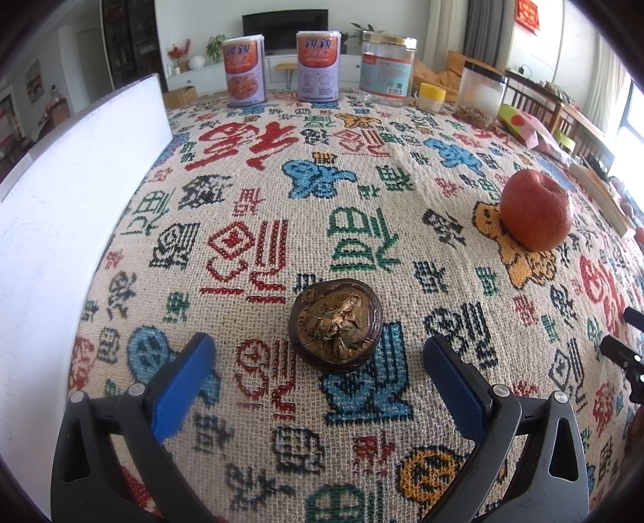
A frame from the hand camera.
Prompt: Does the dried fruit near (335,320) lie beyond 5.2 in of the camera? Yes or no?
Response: no

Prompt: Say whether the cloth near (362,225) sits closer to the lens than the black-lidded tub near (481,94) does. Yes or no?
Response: yes

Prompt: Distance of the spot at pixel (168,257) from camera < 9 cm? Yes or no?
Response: no

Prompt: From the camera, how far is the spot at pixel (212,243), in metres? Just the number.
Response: 0.148

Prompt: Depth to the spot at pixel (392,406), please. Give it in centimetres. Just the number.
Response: 9.3

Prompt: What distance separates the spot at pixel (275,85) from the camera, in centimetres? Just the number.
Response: 203.1

